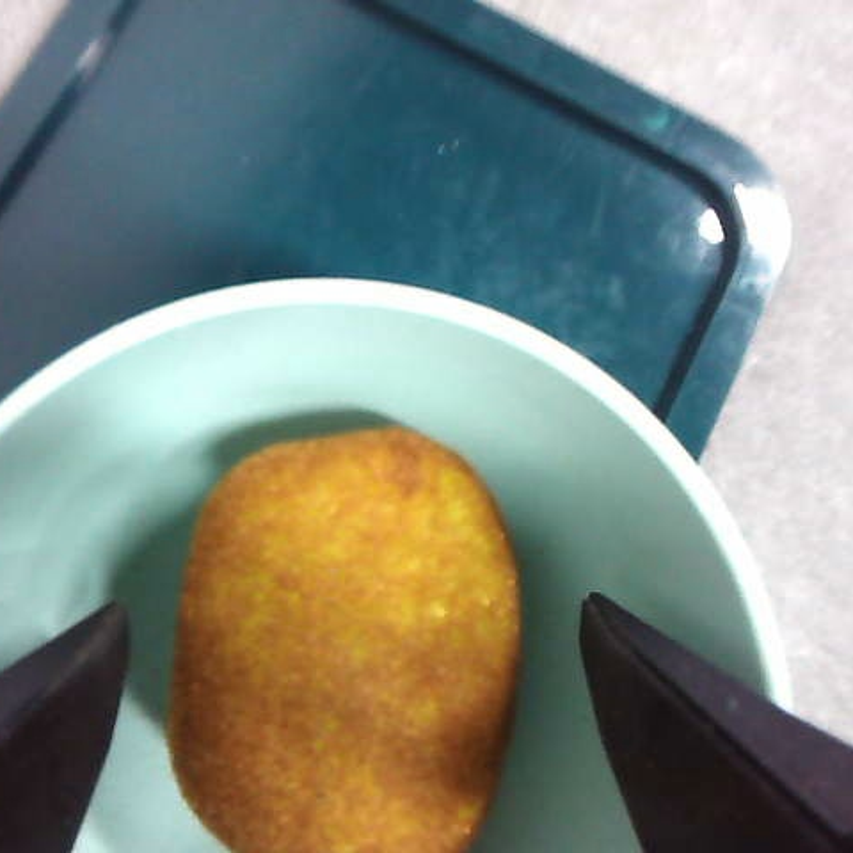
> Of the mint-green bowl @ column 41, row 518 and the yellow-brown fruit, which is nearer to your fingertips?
Of the mint-green bowl and the yellow-brown fruit, the manipulator's fingertips sit nearer to the yellow-brown fruit.
